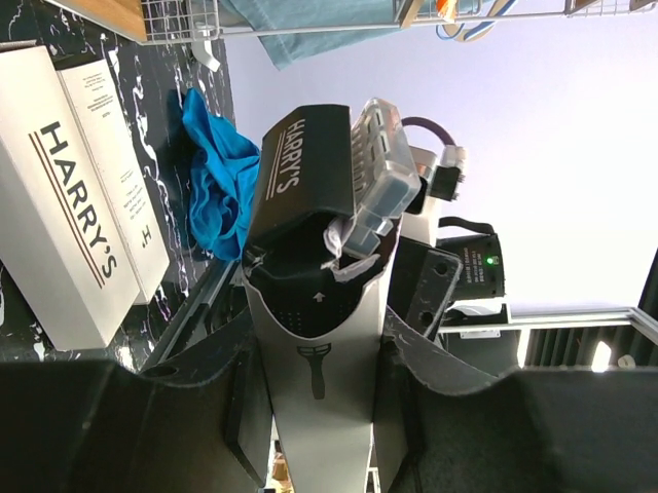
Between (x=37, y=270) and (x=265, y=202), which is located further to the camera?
(x=37, y=270)

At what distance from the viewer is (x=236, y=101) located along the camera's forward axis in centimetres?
78.7

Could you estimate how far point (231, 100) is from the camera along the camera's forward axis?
737 mm

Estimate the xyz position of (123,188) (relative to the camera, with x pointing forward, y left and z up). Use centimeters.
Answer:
(27.3, 14.2, 4.3)

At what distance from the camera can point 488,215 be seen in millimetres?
895

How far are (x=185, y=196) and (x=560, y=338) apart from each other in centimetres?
373.5

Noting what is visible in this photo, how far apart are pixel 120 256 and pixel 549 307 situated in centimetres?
103.8

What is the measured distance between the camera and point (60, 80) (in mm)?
216

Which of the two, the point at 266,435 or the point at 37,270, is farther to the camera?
the point at 37,270

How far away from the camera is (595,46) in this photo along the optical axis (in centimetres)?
74.5

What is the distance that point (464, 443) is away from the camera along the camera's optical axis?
56 millimetres

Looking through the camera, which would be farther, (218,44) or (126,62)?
(218,44)

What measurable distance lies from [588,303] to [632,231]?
8.23 inches

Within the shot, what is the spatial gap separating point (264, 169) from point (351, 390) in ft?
0.197

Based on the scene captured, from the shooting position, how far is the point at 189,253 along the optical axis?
490 mm

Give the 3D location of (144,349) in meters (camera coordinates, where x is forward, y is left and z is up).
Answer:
(0.363, 0.169, -0.091)

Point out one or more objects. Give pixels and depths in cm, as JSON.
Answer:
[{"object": "razor icon", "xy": [318, 381], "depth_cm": 10.1}]

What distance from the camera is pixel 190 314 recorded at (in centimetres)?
48.8
